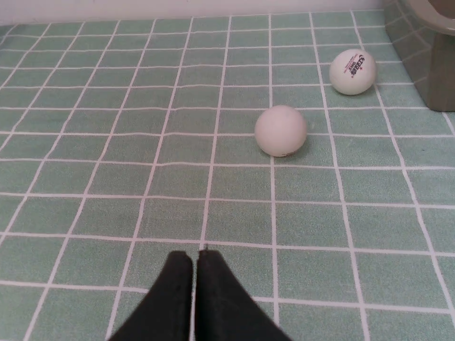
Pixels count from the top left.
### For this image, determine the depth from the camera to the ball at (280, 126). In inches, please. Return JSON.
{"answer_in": 12.8}

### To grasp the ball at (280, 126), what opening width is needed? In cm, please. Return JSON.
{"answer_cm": 4.0}

